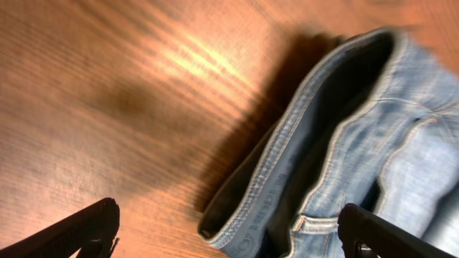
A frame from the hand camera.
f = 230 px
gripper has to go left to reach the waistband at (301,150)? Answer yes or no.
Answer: no
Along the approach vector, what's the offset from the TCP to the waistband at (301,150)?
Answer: 2.3 in
